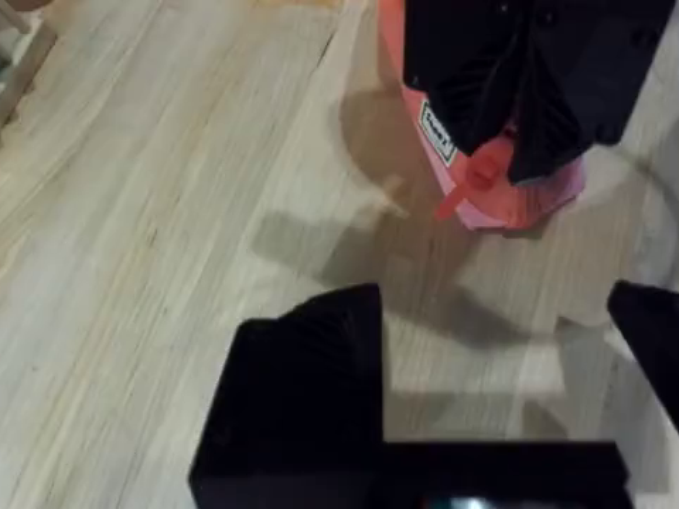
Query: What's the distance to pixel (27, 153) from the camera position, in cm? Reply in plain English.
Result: I'd say 37.5cm.
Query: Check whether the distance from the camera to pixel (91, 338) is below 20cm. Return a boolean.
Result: false
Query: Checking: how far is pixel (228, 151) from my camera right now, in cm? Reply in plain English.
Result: It's roughly 35.1cm from the lens.
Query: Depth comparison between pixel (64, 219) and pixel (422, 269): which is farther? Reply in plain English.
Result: My answer is pixel (64, 219).
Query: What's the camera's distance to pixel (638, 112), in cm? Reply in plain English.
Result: Close to 31.5cm.
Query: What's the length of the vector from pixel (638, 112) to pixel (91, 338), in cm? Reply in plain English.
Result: It's about 36.7cm.
